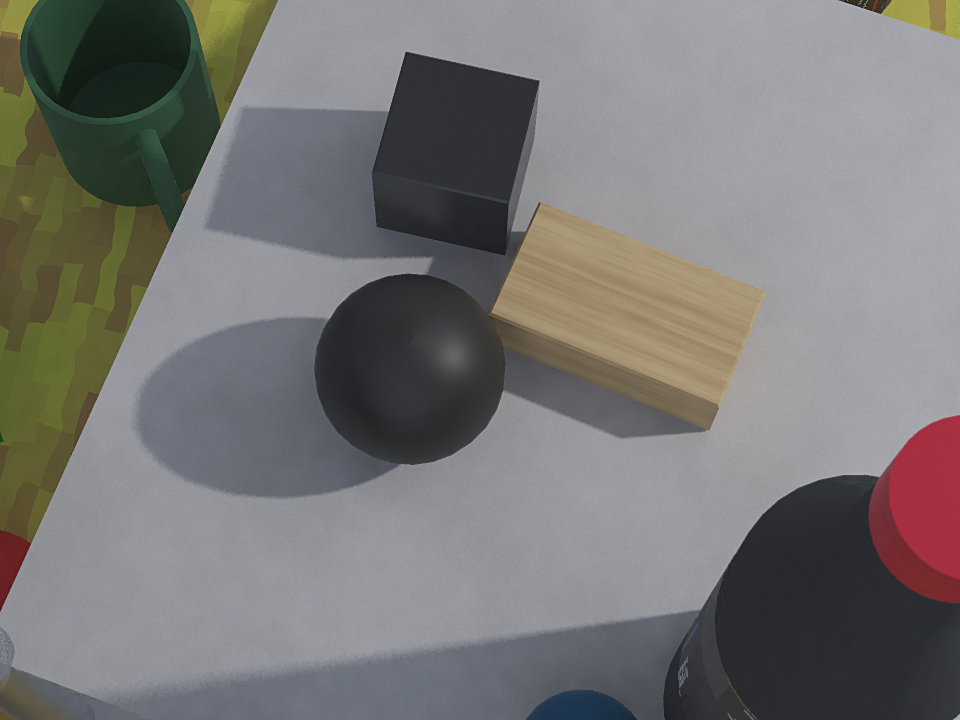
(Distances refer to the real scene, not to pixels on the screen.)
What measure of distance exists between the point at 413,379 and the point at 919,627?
0.20 meters

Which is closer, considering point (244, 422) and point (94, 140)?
point (244, 422)

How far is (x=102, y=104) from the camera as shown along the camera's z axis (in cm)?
90.5

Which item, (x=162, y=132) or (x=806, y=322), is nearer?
(x=806, y=322)

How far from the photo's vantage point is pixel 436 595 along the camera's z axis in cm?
56.0

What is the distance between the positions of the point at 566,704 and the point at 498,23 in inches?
8.93

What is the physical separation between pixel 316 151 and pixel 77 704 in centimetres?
20.4

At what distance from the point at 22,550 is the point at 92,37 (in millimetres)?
243

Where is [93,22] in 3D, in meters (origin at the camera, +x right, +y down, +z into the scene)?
(-0.175, -0.153, 0.870)

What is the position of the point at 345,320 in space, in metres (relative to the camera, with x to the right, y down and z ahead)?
(-0.038, -0.011, 0.537)

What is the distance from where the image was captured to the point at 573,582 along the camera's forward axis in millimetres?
562

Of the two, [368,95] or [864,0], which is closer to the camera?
[368,95]

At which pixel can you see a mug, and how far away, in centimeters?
(121,80), 91.0 centimeters

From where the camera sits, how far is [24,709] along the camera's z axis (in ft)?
1.94

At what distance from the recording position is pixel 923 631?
36.7cm

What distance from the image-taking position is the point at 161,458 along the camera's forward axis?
0.57 m

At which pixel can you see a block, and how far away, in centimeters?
(624, 315), 56.4 centimeters

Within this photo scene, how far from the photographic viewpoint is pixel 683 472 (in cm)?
57.3

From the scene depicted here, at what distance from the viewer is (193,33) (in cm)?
82.6
